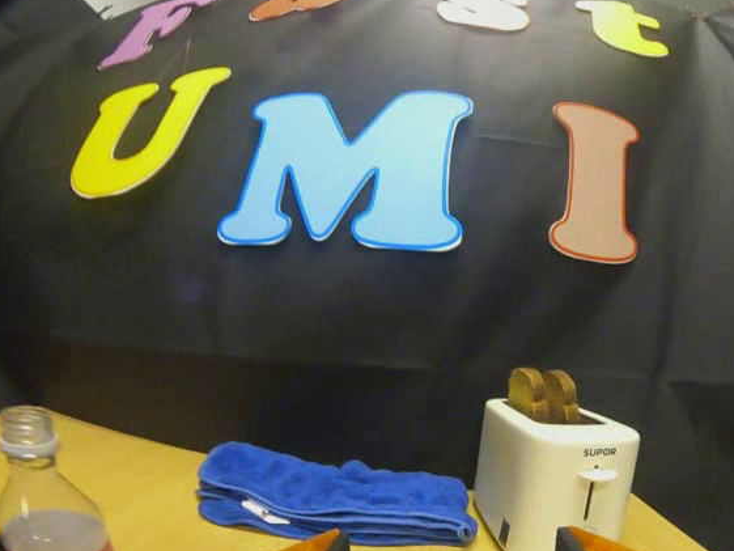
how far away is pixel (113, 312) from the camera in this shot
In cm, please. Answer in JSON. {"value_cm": 59.6}
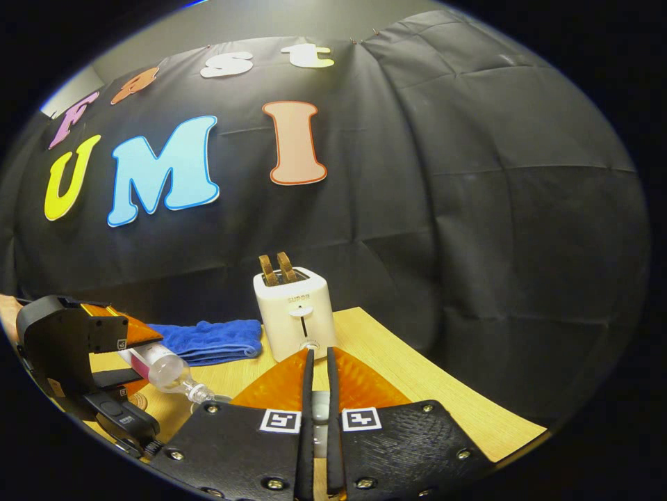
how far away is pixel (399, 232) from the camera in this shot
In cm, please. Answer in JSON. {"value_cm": 56.7}
